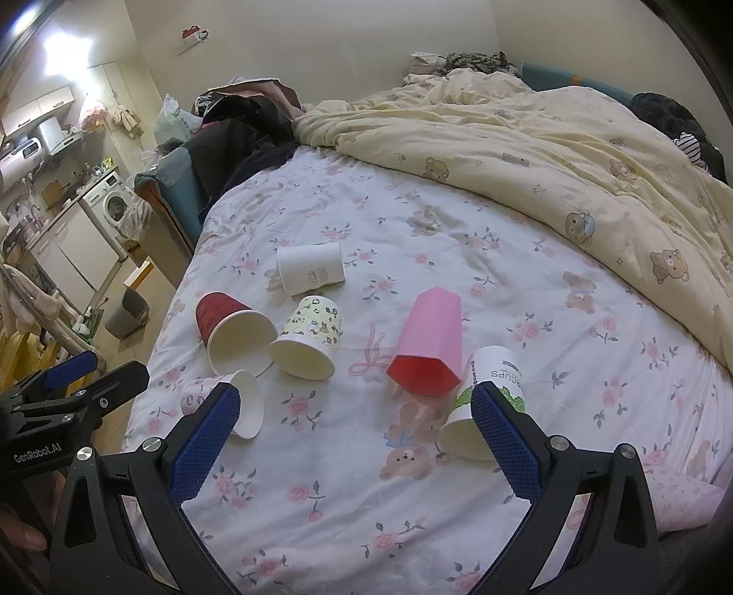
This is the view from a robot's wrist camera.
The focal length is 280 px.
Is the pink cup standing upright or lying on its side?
Lying on its side

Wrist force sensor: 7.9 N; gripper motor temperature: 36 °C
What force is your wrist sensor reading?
7.9 N

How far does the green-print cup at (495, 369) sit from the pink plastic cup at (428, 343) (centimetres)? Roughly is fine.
Around 6 cm.

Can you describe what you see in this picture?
Several cups are scattered across a bed with a floral sheet and a rumpled cream quilt, with my gripper's jaws in front and a small kitchen area off to the left.

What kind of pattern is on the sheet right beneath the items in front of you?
It has pink roses with leafy stems and some teddy bears on a white background.

